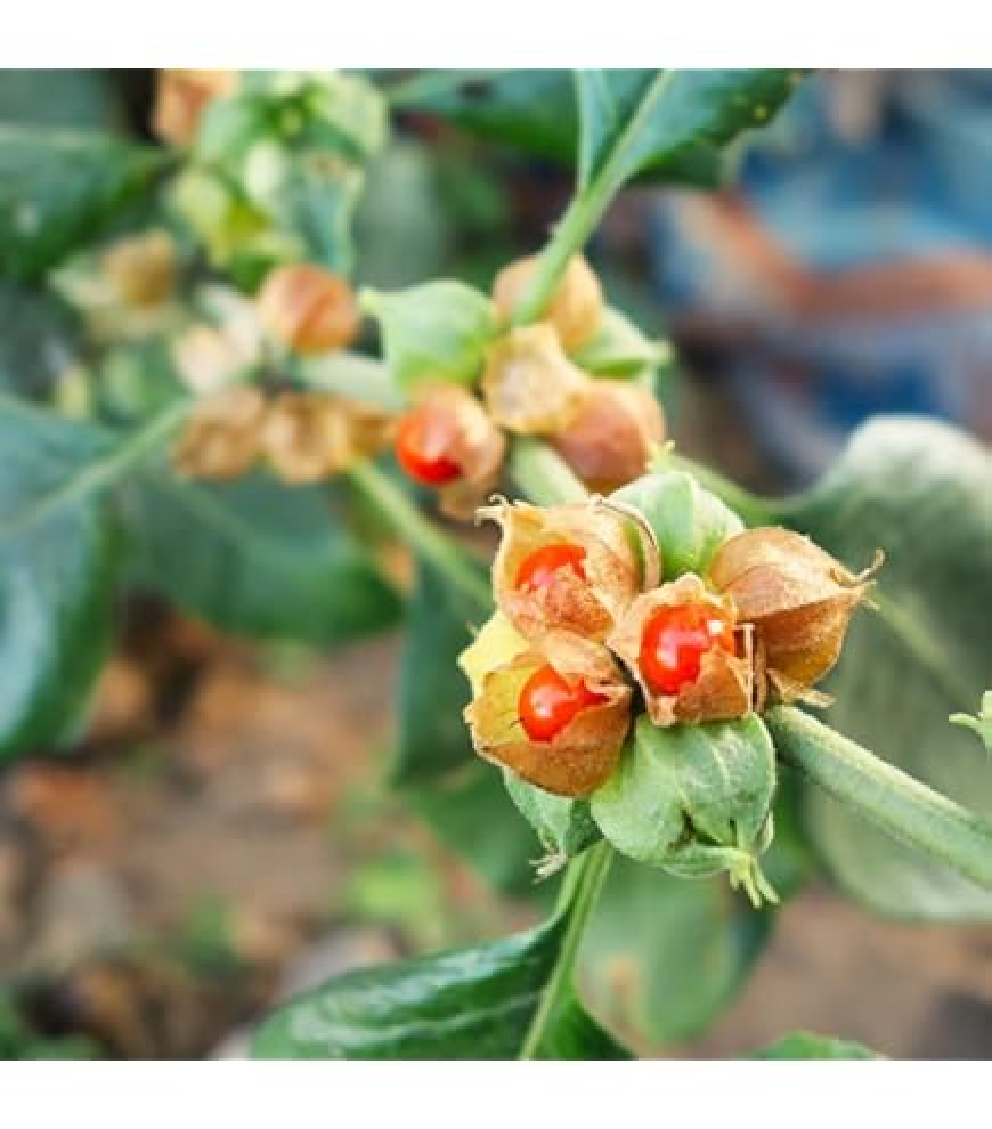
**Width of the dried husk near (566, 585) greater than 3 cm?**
no

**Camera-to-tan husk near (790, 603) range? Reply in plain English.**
The estimated depth of the tan husk near (790, 603) from the camera is 20.9 cm.

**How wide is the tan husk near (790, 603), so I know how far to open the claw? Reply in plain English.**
The tan husk near (790, 603) has a width of 1.1 cm.

